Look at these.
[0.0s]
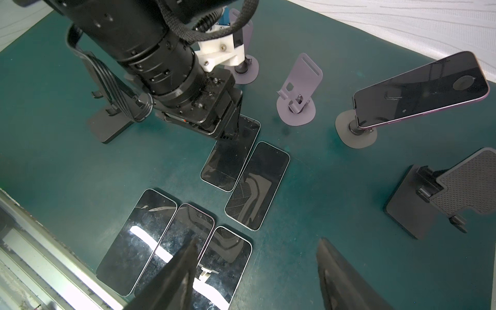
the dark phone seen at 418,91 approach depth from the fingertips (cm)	20.1
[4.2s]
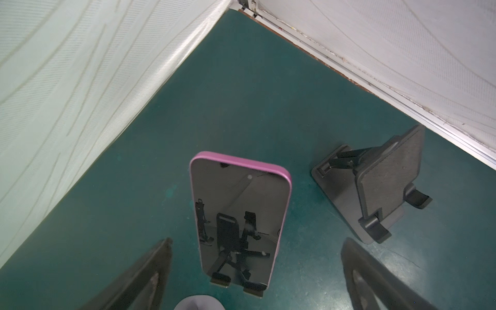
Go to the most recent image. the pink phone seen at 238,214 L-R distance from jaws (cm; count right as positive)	-1.2
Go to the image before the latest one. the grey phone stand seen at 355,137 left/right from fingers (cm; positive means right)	20.6
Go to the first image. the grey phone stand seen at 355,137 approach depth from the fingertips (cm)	26.7
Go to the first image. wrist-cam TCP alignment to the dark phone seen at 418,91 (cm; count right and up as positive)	24.1, 4.3
